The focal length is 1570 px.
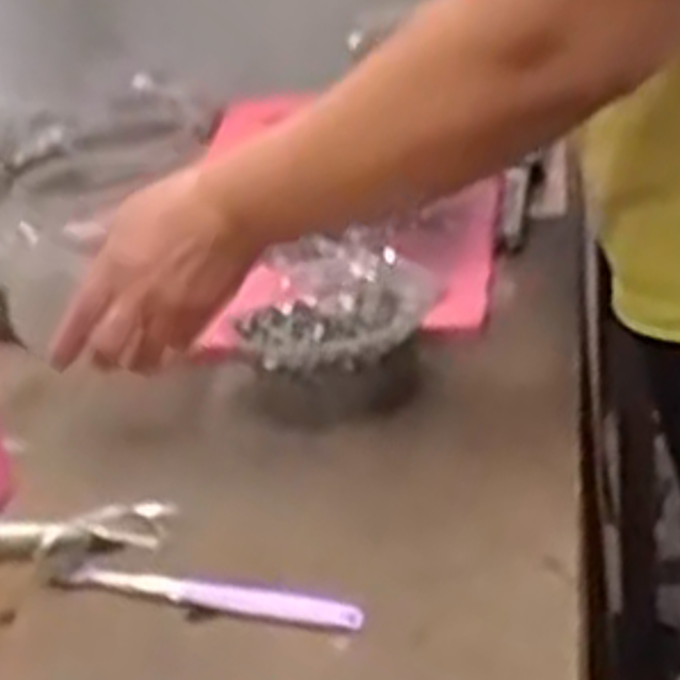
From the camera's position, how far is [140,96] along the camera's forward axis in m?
1.487

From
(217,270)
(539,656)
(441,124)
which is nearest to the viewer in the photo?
(539,656)

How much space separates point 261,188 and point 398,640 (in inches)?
10.53

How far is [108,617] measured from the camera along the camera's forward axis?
78.5 cm

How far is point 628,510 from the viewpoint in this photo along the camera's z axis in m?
1.942

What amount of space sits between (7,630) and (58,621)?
0.97 inches

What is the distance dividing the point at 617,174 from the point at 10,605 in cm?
40.8

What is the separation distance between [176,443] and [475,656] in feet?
1.008

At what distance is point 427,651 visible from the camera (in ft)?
2.327

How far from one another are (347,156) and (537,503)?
0.204 m

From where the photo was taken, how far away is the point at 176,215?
89.3 cm

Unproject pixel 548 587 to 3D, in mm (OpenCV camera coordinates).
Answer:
(101, 120, 752)

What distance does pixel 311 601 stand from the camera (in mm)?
757

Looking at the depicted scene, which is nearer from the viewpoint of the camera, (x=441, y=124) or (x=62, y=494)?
(x=441, y=124)

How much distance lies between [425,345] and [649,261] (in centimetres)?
17.4

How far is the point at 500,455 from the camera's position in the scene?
0.883 metres

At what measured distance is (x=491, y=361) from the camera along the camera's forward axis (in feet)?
3.236

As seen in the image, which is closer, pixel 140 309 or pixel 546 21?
pixel 546 21

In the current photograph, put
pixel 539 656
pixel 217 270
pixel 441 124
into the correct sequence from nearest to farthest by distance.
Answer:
pixel 539 656 → pixel 441 124 → pixel 217 270

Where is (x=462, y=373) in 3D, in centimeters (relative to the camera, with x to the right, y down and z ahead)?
(7.6, 2.1, 98.2)

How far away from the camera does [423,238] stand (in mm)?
1155

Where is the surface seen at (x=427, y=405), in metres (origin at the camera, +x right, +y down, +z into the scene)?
(0.053, 0.040, 0.955)
